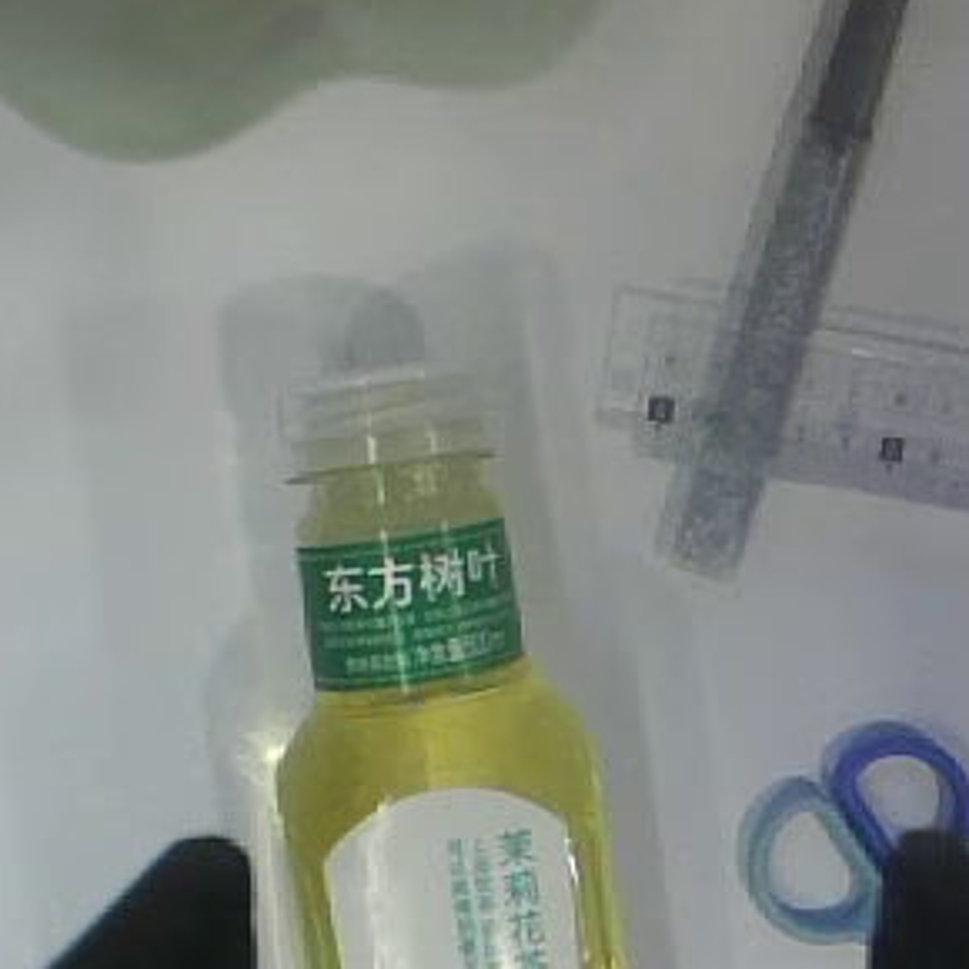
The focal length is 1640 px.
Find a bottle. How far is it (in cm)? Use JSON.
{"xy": [439, 773], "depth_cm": 28.9}
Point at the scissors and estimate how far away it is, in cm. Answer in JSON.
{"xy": [840, 803], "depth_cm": 35.7}
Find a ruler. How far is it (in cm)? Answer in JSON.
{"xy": [927, 412], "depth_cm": 35.5}
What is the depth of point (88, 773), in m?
0.340
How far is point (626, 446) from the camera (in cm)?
35.1
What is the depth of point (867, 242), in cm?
35.5
